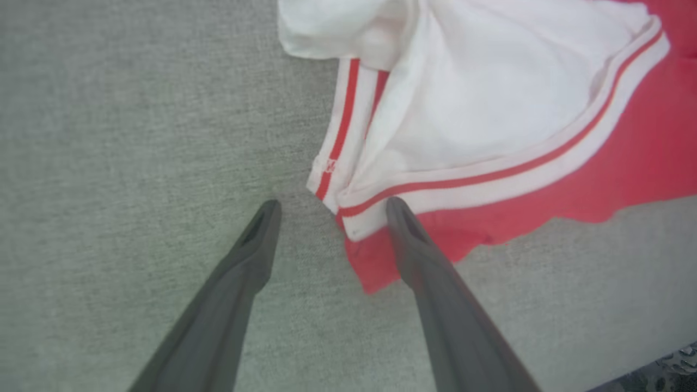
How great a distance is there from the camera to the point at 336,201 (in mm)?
110

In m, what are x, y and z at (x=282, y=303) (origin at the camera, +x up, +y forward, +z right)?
(-0.049, 0.111, -0.027)

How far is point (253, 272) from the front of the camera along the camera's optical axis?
0.247 feet

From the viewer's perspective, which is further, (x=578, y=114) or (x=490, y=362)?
(x=578, y=114)

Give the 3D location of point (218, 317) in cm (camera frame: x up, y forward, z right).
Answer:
(-3.0, 6.1, -3.0)

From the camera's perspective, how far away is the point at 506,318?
130 millimetres

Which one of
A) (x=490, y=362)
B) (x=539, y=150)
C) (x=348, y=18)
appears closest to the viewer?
(x=490, y=362)

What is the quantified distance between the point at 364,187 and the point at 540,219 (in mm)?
87

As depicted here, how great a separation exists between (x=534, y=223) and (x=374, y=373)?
0.10m

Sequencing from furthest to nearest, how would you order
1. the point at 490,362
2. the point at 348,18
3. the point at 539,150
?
the point at 539,150, the point at 348,18, the point at 490,362

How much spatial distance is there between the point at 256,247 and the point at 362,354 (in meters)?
0.08

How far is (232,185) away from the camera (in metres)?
0.10

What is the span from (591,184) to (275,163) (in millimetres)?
149

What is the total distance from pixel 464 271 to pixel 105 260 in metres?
0.15

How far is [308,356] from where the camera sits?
0.380 feet

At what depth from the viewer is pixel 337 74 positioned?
0.354ft

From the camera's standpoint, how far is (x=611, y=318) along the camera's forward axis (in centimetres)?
14.1

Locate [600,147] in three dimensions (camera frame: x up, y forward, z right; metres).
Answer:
(0.019, 0.123, 0.121)

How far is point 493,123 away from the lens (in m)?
0.11

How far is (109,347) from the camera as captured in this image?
0.340ft

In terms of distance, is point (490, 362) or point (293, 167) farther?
point (293, 167)

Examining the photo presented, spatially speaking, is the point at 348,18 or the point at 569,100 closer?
the point at 348,18

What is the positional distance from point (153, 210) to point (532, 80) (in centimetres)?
16.6
